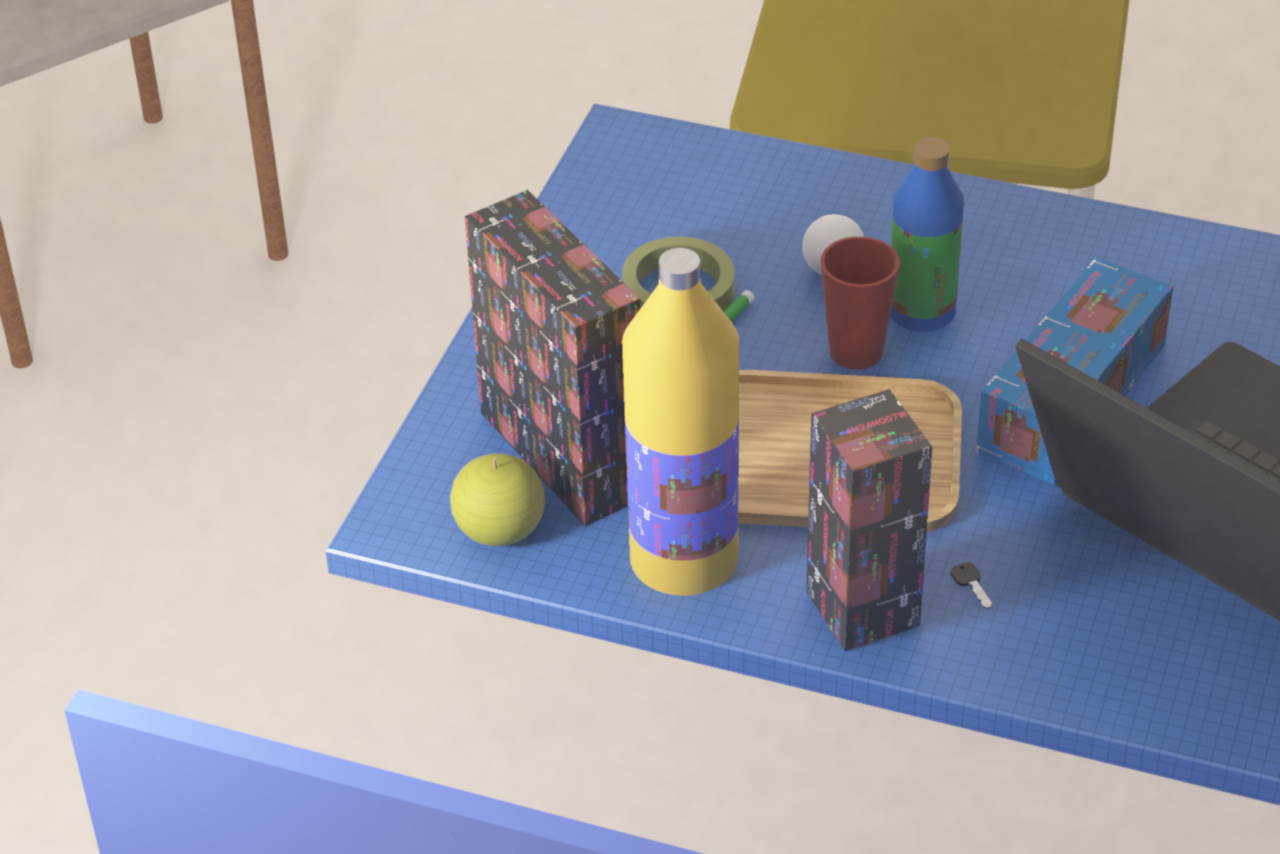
What's the depth of the spot at (x=207, y=832) in this frame?
1: 4.09 m
2: 1.93 m
3: 5.96 m
4: 2.81 m
-> 2: 1.93 m
Does the box located at (x=867, y=518) lie beyond 0.9 m of the camera?
1: No
2: Yes
-> 2: Yes
Which would the camera see as farther away: the spot at (x=1118, y=291) or the spot at (x=422, y=376)?
1: the spot at (x=422, y=376)
2: the spot at (x=1118, y=291)
-> 1: the spot at (x=422, y=376)
depth from camera for the key located at (x=971, y=579)
1: 1.06 m
2: 0.50 m
3: 0.24 m
4: 2.22 m
-> 4: 2.22 m
For the spot at (x=800, y=842) and the bottle located at (x=682, y=433), which is farther from the camera?
1: the bottle located at (x=682, y=433)
2: the spot at (x=800, y=842)
-> 2: the spot at (x=800, y=842)
Between the spot at (x=11, y=51) and the spot at (x=766, y=507), what's closest to the camera?
1: the spot at (x=766, y=507)
2: the spot at (x=11, y=51)
-> 1: the spot at (x=766, y=507)
quick q: the spot at (x=815, y=0) under 2 m from the cam?
1: No
2: Yes
-> 1: No
